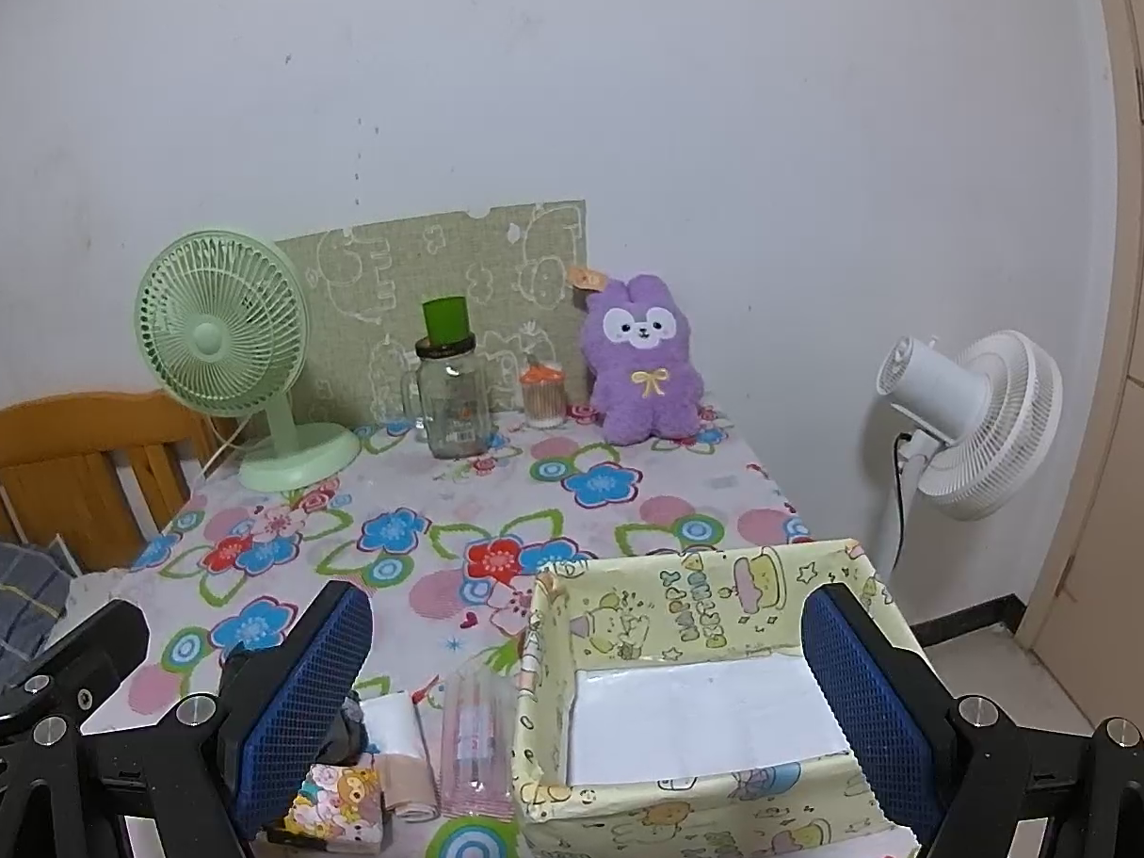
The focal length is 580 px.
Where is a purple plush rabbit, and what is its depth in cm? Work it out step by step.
Location: (634, 339)
Opposite edges: (592, 368), (688, 352)
Apparent size = sqrt((688 - 592)^2 + (368 - 352)^2) = 97 px
Real size: about 11.9 cm
Distance = focal length * real size / apparent size = 580 * 11.9 / 97 = 71.2 cm
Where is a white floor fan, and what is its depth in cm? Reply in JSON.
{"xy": [984, 411], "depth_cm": 65.7}
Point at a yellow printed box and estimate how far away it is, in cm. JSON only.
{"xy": [701, 607], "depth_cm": 33.3}
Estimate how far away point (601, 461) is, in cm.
65.4
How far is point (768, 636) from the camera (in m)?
0.340
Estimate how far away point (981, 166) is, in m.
0.714
